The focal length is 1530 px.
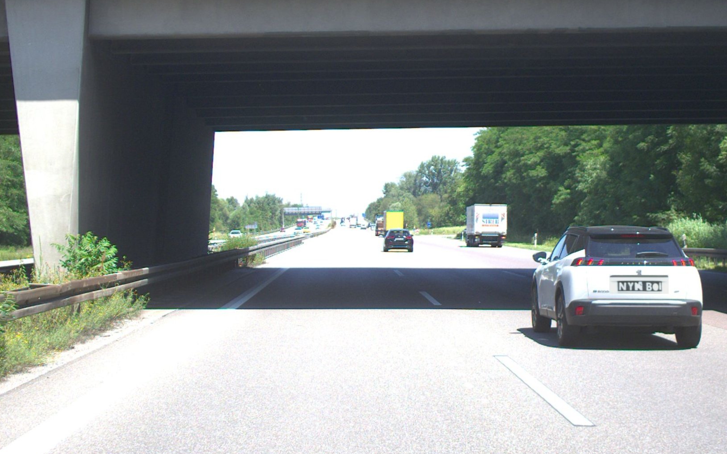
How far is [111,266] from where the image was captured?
2476cm

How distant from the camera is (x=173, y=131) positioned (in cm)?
3730

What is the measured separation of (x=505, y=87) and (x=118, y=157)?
1481cm

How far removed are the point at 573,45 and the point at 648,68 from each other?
884cm

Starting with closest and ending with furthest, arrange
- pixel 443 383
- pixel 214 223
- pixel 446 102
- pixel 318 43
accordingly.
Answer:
pixel 443 383, pixel 318 43, pixel 446 102, pixel 214 223

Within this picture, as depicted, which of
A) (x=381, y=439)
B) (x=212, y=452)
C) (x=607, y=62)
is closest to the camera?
(x=212, y=452)

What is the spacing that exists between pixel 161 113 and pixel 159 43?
5892mm

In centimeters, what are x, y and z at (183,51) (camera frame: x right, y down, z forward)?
(-346, -336, 2935)

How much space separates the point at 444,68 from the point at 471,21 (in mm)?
8094

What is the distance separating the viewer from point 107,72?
89.2 feet

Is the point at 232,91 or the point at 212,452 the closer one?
the point at 212,452

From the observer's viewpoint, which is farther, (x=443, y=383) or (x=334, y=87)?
(x=334, y=87)

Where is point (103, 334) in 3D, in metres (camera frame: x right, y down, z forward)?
(-3.43, 1.41, 20.10)

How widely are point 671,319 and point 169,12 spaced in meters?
12.6

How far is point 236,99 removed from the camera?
43.5 meters

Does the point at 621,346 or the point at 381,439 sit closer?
the point at 381,439

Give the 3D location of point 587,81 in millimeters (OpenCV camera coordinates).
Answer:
(6062, -3923, 41375)

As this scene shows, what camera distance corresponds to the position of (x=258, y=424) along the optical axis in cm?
1169

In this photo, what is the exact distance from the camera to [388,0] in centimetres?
2689

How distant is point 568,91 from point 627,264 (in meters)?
24.5

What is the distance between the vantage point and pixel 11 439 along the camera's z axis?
425 inches

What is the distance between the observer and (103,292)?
20.9 meters

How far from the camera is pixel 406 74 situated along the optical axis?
37.6 metres
